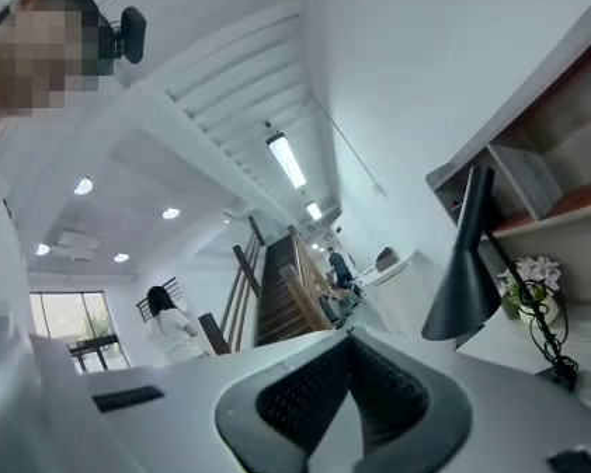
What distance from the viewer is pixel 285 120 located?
2184mm

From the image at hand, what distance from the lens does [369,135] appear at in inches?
49.68

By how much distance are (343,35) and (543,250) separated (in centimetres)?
130.6

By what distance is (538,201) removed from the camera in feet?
0.817

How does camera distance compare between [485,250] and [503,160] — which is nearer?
[503,160]

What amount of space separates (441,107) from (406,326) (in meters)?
1.297

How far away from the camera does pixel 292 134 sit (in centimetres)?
242.1

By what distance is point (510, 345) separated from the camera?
0.373m

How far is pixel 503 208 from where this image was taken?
0.450 m

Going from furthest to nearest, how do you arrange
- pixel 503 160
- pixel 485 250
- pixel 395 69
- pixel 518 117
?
pixel 395 69 > pixel 485 250 > pixel 503 160 > pixel 518 117

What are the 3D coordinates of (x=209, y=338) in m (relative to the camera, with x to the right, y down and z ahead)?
(-1.187, 1.345, 2.745)

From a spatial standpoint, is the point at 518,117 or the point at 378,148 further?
the point at 378,148

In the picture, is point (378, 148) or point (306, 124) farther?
point (306, 124)

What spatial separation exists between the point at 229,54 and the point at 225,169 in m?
1.154

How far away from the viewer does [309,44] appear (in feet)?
4.197

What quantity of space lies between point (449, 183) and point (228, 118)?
6.525 feet

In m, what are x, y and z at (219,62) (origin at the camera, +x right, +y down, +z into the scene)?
(-0.636, -1.247, 1.317)

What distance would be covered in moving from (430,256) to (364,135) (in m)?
1.037

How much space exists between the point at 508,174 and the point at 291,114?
2.260 meters

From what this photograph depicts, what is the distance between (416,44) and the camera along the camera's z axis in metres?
0.460

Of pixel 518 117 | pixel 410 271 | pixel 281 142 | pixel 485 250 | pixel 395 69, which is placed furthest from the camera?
pixel 281 142

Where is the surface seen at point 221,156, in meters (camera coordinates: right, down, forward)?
(-0.775, -0.789, 2.105)

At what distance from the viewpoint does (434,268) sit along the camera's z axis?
1.398m
